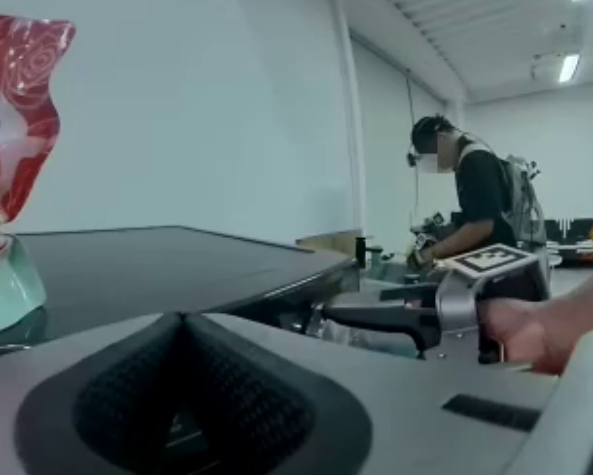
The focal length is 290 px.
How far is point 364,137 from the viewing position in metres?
2.47

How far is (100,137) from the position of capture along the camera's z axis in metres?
0.74

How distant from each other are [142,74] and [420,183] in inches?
137.98

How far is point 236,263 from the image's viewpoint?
35.1 centimetres

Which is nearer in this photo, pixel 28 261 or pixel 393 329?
pixel 28 261

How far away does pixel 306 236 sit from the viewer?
1627 mm

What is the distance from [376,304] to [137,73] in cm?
100.8

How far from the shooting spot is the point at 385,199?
2.87m

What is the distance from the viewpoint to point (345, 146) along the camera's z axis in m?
1.90

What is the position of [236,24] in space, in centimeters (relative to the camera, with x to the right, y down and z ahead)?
(-21.1, -97.9, 113.6)

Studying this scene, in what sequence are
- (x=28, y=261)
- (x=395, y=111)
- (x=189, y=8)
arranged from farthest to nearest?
(x=395, y=111) > (x=189, y=8) > (x=28, y=261)

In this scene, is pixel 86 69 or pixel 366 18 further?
pixel 366 18

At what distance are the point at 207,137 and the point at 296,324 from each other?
975 mm

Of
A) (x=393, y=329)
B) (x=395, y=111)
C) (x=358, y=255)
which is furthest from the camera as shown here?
(x=395, y=111)

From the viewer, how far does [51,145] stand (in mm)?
160

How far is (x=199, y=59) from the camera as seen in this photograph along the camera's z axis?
999 millimetres

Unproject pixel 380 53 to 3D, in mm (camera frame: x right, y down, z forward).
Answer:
(966, -1770, 2768)

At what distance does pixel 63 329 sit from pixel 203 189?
999 mm

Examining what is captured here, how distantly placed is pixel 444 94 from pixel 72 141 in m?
5.25

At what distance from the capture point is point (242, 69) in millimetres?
1183

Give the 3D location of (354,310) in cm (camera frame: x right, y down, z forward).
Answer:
(5.4, 6.5, 28.5)

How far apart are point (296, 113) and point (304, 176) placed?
33.0cm

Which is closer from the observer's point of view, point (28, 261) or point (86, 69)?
point (28, 261)
